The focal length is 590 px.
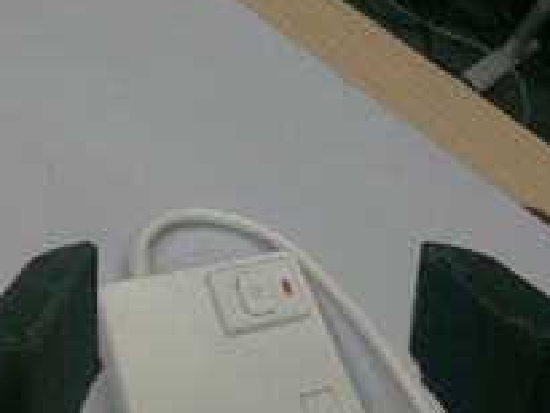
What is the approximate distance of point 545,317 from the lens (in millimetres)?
79

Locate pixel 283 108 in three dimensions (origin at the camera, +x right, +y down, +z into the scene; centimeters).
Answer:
(0.3, -5.5, 33.9)

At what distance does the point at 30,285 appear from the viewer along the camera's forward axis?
0.262 feet

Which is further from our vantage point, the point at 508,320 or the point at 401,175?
the point at 401,175

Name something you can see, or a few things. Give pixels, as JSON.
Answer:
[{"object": "thin white cord", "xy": [334, 299]}]

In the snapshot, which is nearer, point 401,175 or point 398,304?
point 398,304

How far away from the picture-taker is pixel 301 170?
1.033 ft

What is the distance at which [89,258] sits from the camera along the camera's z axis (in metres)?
0.09

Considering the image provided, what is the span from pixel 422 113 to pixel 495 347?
330 millimetres

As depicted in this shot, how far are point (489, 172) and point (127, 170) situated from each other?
225 millimetres

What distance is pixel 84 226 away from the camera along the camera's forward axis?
0.843 ft

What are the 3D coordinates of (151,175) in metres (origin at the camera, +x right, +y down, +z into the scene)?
(-0.061, -0.015, 0.285)

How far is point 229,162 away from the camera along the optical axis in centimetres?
30.4

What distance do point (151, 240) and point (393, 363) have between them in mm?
113

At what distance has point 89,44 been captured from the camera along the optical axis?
328 mm

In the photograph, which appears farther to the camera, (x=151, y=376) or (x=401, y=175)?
(x=401, y=175)

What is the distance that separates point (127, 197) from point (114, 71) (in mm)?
87

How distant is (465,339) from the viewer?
89 millimetres
